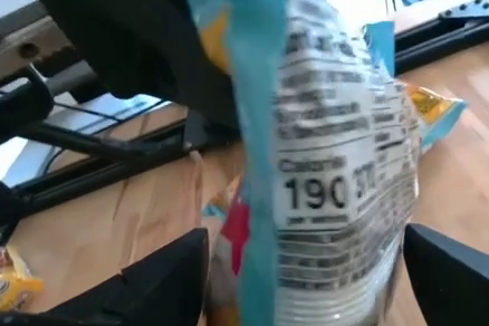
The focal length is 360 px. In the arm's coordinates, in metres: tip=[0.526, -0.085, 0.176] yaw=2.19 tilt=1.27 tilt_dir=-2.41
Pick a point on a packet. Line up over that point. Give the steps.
Packet: at (329, 178)
Where the gripper would land: (310, 238)
Gap right in the image ≈ 0.014 m
Gap up in the image ≈ -0.023 m, after correcting for the viewing angle (in raw pixels, the point is above the landing spot)
Image right, in the arm's axes = (cos(yaw), sin(yaw)) = (cos(2.19), sin(2.19)) = (-0.580, 0.814)
Image up, in the arm's axes = (-sin(yaw), cos(yaw)) = (-0.814, -0.580)
Move = gap right × image right + gap up × image up = 0.014 × (-0.580, 0.814) + (-0.023) × (-0.814, -0.580) = (0.011, 0.025) m
New position = tip + move = (0.526, -0.085) + (0.011, 0.025) = (0.537, -0.060) m
Distance to move = √(0.011² + 0.025²) = 0.027 m
Lined up already (within 0.02 m)? 0.027 ≥ 0.02, so no
